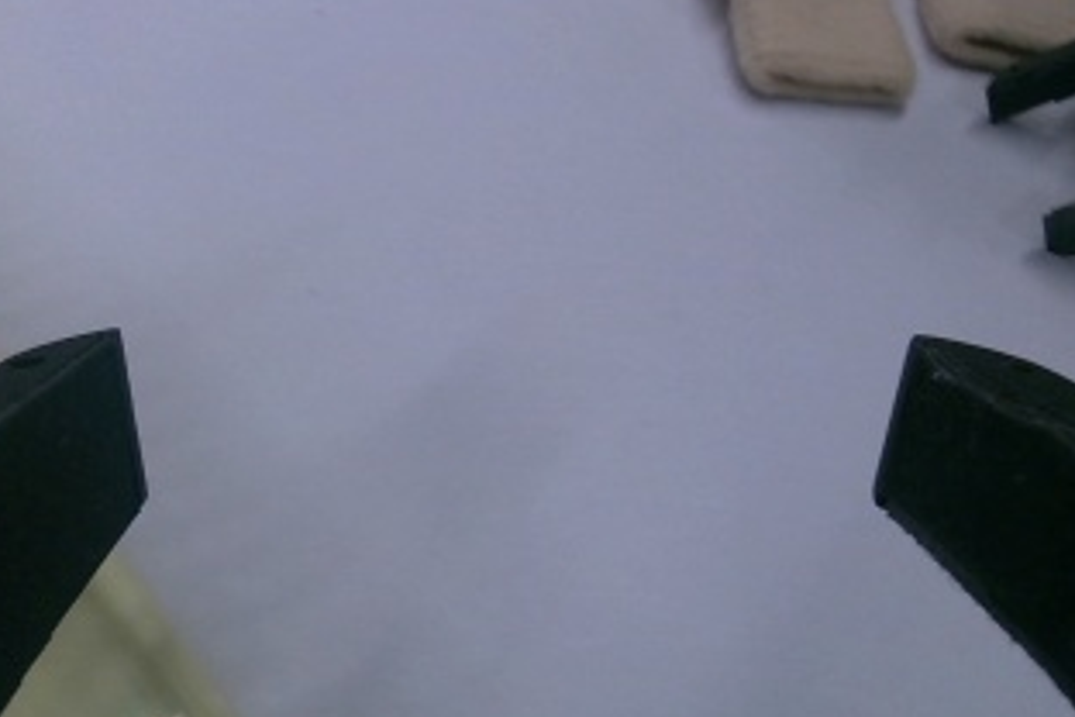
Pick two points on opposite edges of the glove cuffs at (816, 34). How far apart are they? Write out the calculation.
True size ≈ 7.5 cm
Endpoints: (732, 34), (901, 34)
Apparent size = 901 − 732 = 169 px
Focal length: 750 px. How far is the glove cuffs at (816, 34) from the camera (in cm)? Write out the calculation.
Depth = focal length × true size ÷ apparent size = 750 × 7.5 ÷ 169 = 33.3 cm
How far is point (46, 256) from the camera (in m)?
0.24
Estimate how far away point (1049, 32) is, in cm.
32.9
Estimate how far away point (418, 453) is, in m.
0.22
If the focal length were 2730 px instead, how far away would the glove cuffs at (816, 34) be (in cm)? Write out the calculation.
Depth = focal length × true size ÷ apparent size = 2730 × 7.5 ÷ 169 = 121.2 cm
